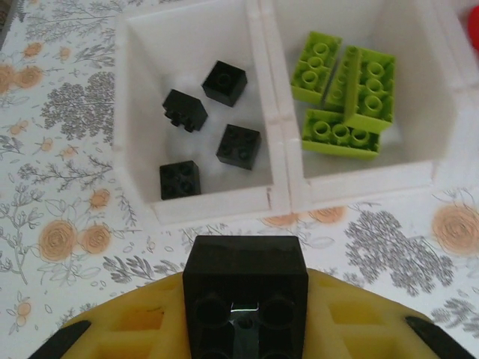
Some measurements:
For my lab report, what is the width of the green brick at pixel column 370, row 93?
Answer: Looks like 1.4 inches.
How long is the green brick at pixel column 370, row 93 from one end to the other?
Answer: It measures roughly 2.7 inches.
How far does the camera sit from the green lego at pixel column 326, row 136?
Answer: Somewhere near 9.9 inches.
Please estimate how far the green brick at pixel column 370, row 93 lies from the green lego at pixel column 326, row 136.
Answer: 1.9 inches or so.
